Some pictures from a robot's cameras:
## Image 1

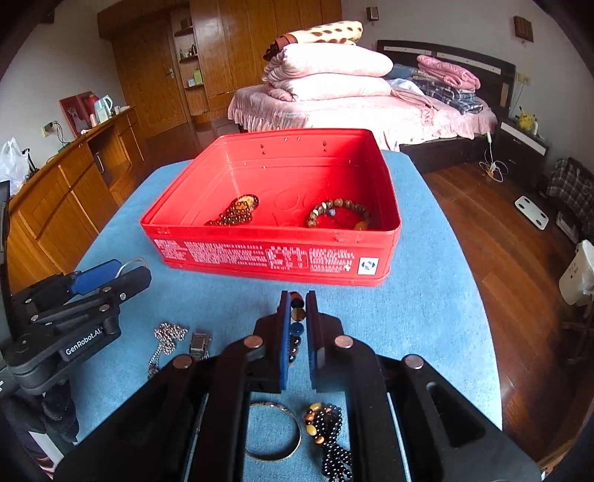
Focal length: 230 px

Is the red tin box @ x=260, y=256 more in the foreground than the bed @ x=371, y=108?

yes

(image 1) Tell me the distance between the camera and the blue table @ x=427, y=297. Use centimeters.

The blue table @ x=427, y=297 sits about 18.0cm away.

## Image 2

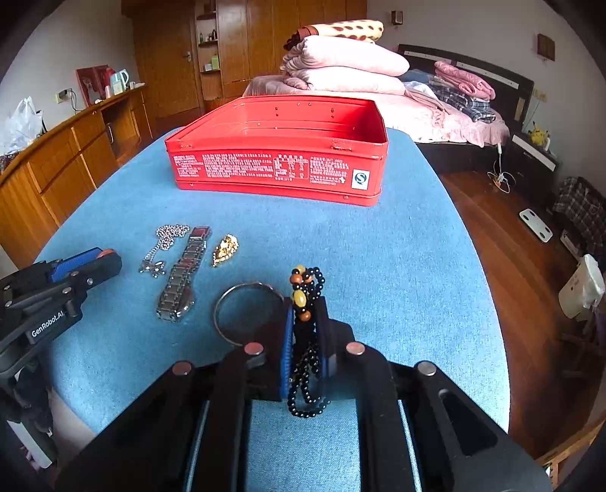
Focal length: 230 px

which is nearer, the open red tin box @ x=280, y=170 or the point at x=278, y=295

The point at x=278, y=295 is closest.

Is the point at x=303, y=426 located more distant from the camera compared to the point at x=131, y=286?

no

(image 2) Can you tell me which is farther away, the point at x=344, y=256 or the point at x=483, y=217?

The point at x=483, y=217 is deeper.

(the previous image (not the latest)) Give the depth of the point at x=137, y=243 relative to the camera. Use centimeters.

Somewhere near 27.4cm.

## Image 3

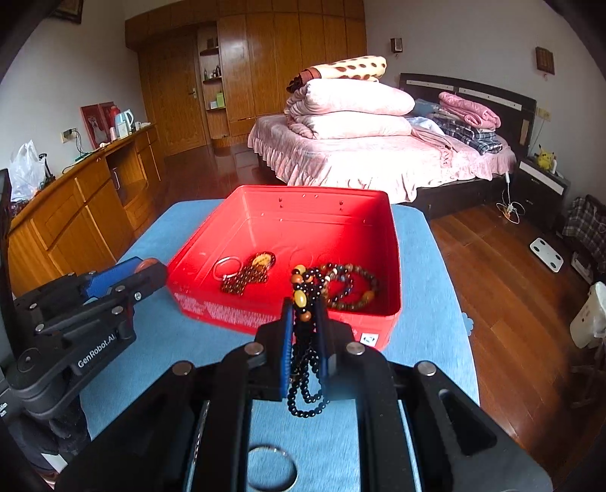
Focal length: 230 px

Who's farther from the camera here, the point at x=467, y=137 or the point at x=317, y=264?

The point at x=467, y=137 is the more distant one.

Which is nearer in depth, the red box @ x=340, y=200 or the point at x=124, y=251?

That's the red box @ x=340, y=200.

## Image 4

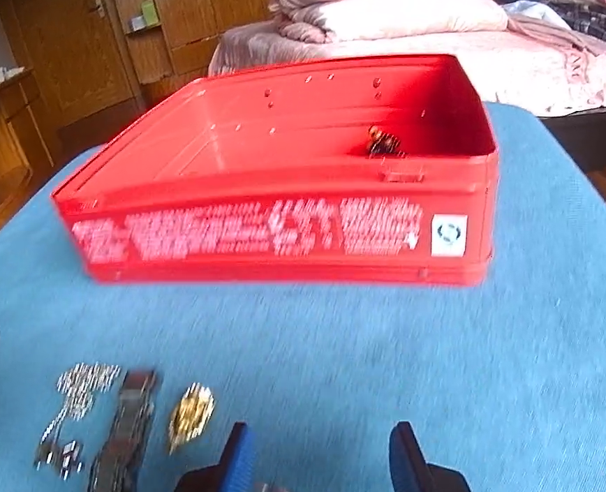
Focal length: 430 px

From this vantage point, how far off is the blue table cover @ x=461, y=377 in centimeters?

It's 15.5cm away.

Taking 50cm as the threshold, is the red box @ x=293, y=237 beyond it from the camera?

no

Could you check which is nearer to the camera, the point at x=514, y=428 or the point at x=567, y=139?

The point at x=514, y=428, by the look of it.

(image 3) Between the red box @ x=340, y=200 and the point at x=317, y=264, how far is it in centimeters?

~11.3cm

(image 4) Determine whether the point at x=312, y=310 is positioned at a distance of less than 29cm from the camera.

yes

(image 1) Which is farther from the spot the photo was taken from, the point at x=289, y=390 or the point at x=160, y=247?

Farther: the point at x=160, y=247

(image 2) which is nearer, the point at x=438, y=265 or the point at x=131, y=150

The point at x=438, y=265 is closer.

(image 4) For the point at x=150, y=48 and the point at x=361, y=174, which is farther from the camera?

The point at x=150, y=48 is the farther one.

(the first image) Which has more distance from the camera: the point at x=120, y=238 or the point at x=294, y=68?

The farther one is the point at x=294, y=68.

